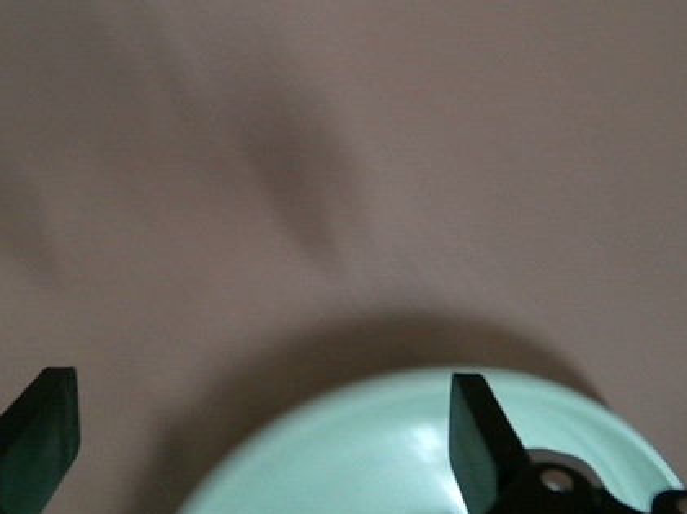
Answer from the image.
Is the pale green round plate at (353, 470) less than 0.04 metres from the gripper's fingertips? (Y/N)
N

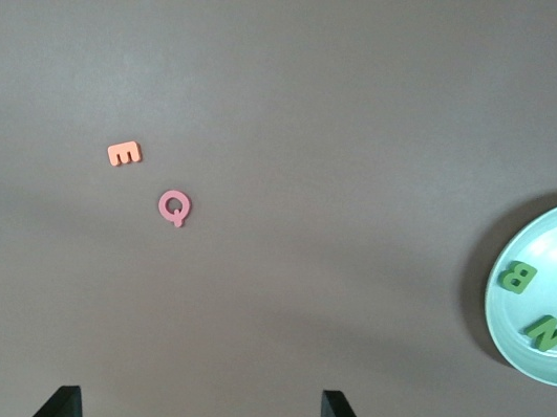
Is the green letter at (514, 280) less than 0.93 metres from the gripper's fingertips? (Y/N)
Y

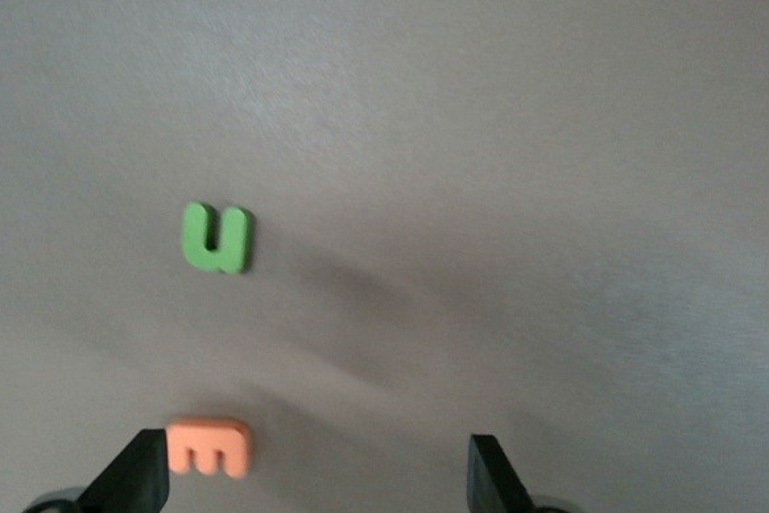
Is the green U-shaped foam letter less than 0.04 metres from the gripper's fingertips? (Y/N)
N

